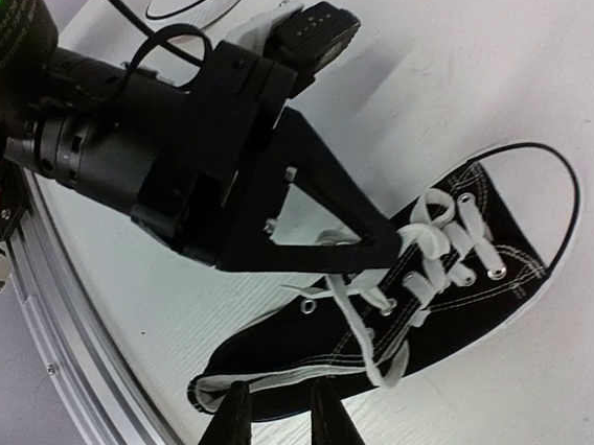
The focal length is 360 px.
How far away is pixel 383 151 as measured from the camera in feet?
0.758

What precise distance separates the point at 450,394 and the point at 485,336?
0.152ft

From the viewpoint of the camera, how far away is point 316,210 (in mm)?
237

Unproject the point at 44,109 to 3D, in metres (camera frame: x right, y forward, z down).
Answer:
(-0.094, 0.107, -0.042)

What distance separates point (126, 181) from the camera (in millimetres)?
116

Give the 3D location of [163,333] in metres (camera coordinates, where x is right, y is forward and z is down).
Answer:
(-0.102, 0.256, 0.087)

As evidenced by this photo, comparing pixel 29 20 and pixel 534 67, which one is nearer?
pixel 29 20

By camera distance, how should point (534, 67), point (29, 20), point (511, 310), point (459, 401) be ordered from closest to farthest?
point (29, 20), point (511, 310), point (459, 401), point (534, 67)

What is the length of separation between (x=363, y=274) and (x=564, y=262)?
0.448 feet

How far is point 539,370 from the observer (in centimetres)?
17.2

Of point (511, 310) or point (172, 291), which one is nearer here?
point (511, 310)

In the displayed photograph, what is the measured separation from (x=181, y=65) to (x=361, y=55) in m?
0.170

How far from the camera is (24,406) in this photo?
0.919ft

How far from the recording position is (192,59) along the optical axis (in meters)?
0.285

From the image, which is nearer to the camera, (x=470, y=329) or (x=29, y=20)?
(x=29, y=20)

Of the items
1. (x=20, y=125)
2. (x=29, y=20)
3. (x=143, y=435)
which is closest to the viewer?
(x=29, y=20)

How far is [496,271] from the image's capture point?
0.163 m

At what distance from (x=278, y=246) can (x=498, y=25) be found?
0.803 ft

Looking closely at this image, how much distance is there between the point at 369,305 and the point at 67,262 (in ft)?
0.962

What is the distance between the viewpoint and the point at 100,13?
0.393 metres

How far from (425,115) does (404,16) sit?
93 mm

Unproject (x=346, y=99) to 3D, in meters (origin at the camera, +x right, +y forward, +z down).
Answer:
(0.036, 0.247, -0.088)

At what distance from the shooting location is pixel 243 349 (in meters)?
0.197
